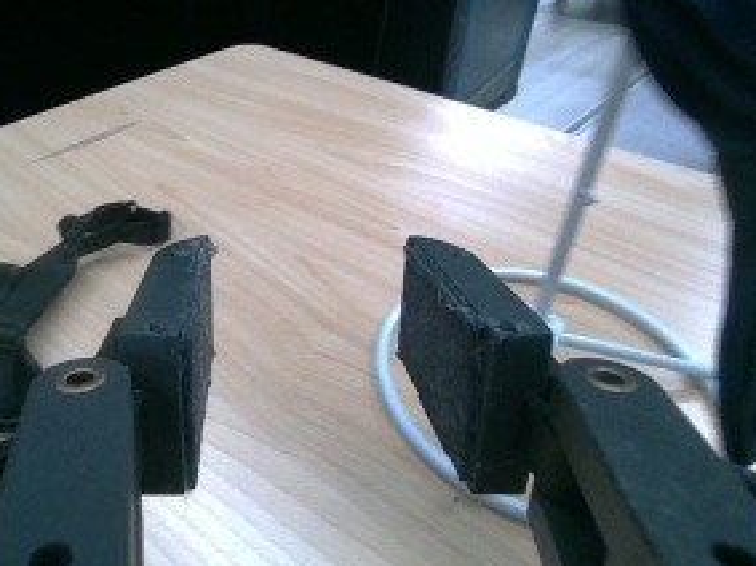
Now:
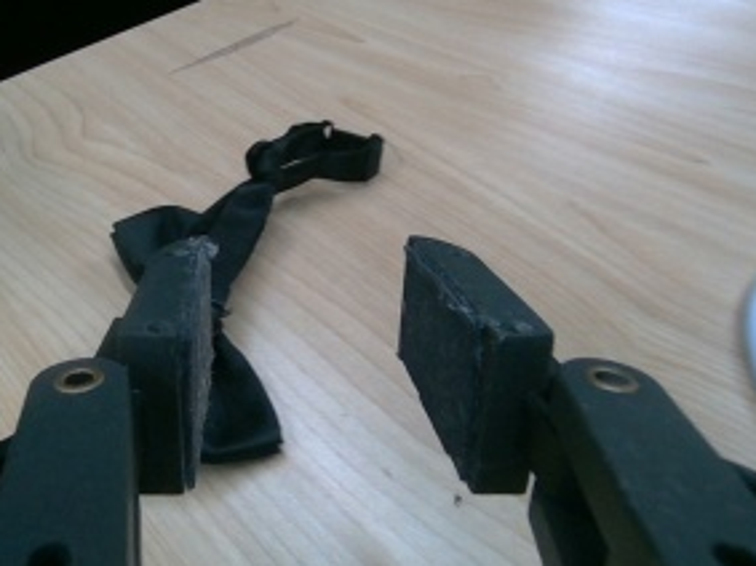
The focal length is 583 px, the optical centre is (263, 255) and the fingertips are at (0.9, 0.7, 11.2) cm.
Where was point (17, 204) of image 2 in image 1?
out of view
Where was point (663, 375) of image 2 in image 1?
[326, 365]
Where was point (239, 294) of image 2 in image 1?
[49, 326]
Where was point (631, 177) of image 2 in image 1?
[344, 238]
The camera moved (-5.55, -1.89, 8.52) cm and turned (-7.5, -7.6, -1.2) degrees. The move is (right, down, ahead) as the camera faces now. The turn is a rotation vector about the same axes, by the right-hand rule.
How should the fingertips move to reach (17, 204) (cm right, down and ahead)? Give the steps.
Same point in image 1: out of view, so can't triangulate
Estimated depth ≈ 24.9 cm
Right of the camera = (x − centre x) × depth / focal length = (17 − 263) × 24.9 / 583 = -10.5 cm
Down from the camera = (y − centre y) × depth / focal length = (204 − 255) × 24.9 / 583 = -2.2 cm
From the fingertips = (right, down, depth) − fingertips = (-10.5, -2.2, 24.9) − (0.9, 0.7, 11.2) = (-11.4, -2.9, 13.7) cm
Would the fingertips close on that exact spot? no
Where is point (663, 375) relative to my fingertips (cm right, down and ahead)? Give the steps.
Same point in image 1: (326, 365)
Lens distortion: small
With the camera's turn undone = (326, 365) rotated by (7.5, 7.6, 1.2) degrees = (403, 291)
Shift in x = 403 − 663 = -260 px
Pixels from centre = 403 − 263 = 140 px
Depth = (focal length × move right − pixels from centre × move ahead) / shift = (583 × (-5.55) − 140 × 8.52) / (-260) = (-3235.65 − 1192.8) / (-260) = -4428.45 / (-260) = 17.0 cm
Right of the camera = (x − centre x) × depth / focal length = (663 − 263) × 17.0 / 583 = 11.7 cm
Down from the camera = (y − centre y) × depth / focal length = (375 − 255) × 17.0 / 583 = 3.5 cm
From the fingertips = (right, down, depth) − fingertips = (11.7, 3.5, 17.0) − (0.9, 0.7, 11.2) = (10.8, 2.8, 5.8) cm
Would the fingertips close on that exact spot? no
